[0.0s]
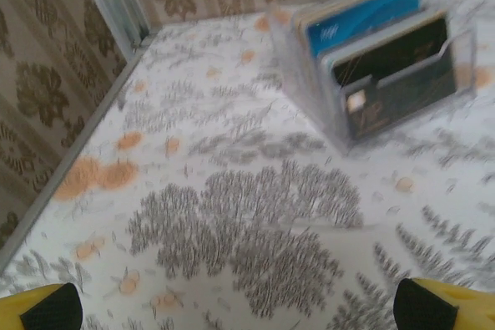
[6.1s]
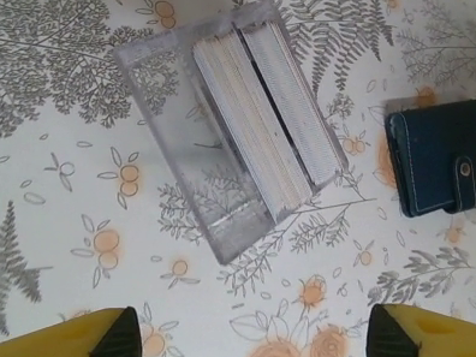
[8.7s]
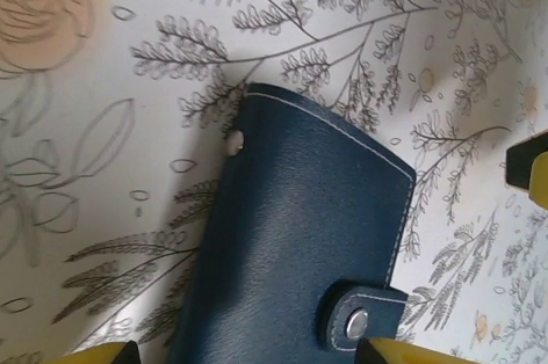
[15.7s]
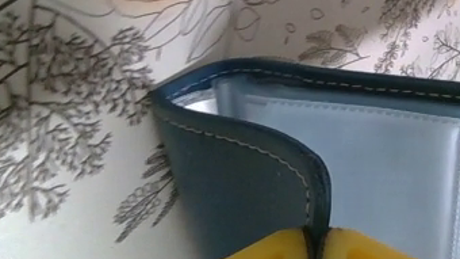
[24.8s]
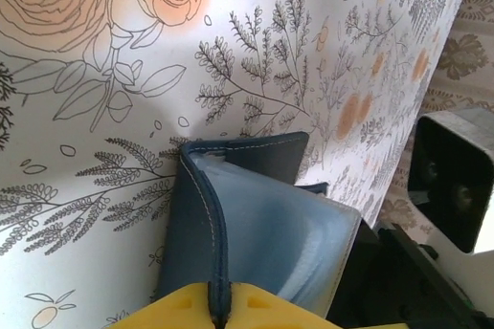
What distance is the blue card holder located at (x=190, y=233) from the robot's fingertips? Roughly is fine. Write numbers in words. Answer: Four centimetres.
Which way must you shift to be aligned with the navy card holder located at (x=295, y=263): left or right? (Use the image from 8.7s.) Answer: Right.
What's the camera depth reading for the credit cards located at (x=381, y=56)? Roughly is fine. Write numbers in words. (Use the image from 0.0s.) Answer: Twenty centimetres.
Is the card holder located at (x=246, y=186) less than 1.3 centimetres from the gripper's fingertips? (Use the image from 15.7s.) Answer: No.
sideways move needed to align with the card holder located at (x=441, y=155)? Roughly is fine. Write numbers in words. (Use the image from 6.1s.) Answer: Right fourteen centimetres.
